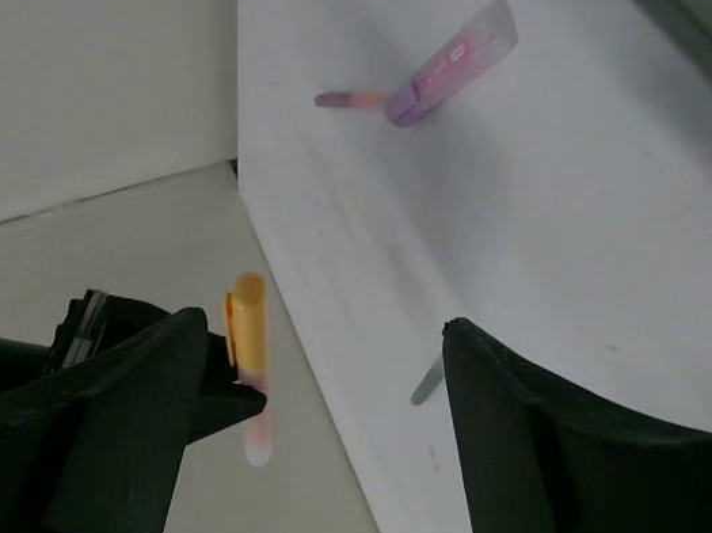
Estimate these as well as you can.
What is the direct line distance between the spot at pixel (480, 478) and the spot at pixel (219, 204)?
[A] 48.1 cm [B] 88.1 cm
[B] 88.1 cm
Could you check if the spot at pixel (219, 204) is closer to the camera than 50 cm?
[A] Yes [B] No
[B] No
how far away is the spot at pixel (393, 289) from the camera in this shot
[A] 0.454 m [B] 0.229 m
[A] 0.454 m
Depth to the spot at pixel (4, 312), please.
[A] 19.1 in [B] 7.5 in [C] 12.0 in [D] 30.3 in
[D] 30.3 in
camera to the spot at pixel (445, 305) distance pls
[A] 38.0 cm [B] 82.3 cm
[A] 38.0 cm
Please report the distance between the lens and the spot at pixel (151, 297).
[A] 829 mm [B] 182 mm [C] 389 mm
[A] 829 mm
